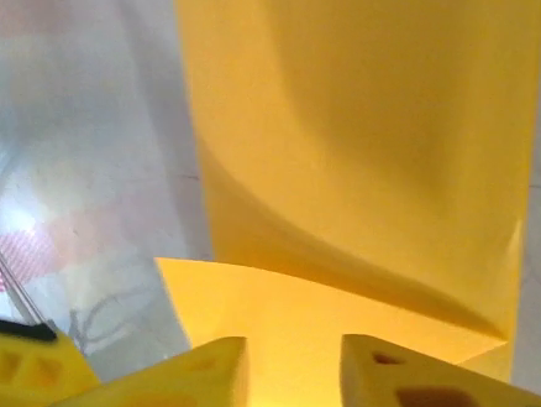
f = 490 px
Prompt: Farther one, the point at (248, 250) or the point at (53, 129)?
Response: point at (53, 129)

Prompt: So how far away from us is the point at (216, 217) in this picture? Measure in inches. Number only.
Response: 6.1

Prompt: Please tell me the depth of the point at (61, 307) as seen from the camera. Measure in inches. Number only.
Response: 16.3

Prompt: Find the depth of the point at (93, 139). Measure in inches. Number only.
Response: 8.7

Prompt: Determine whether the point at (528, 301) or the point at (316, 107) is closer to the camera.
Response: point at (528, 301)

Prompt: I need the actual distance from the point at (93, 139) to the point at (528, 301), not the on-screen one. Measure in inches. Number only.
Response: 7.6

